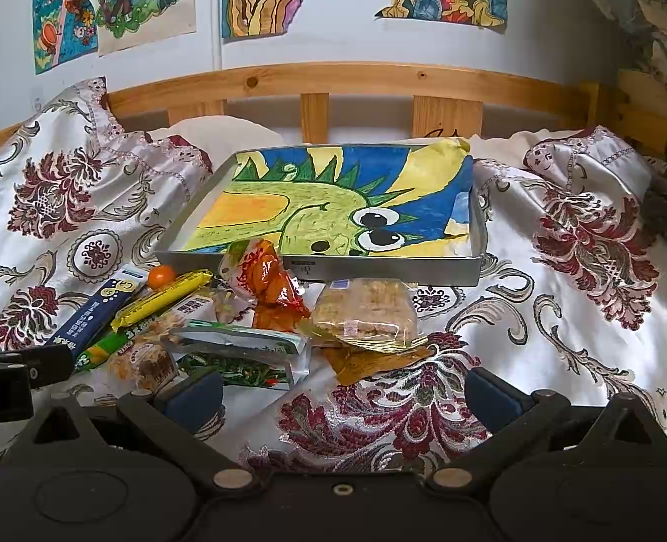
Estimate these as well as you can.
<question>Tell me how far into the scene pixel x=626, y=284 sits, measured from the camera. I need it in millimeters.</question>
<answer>281 millimeters</answer>
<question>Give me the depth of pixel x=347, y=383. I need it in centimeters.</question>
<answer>21 centimeters</answer>
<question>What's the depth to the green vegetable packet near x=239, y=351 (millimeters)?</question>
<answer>246 millimeters</answer>
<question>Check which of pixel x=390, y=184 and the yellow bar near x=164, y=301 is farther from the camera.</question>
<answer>Pixel x=390, y=184</answer>
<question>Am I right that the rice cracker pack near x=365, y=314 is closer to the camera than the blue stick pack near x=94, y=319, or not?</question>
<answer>Yes</answer>
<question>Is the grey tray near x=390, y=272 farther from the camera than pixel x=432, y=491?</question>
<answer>Yes</answer>
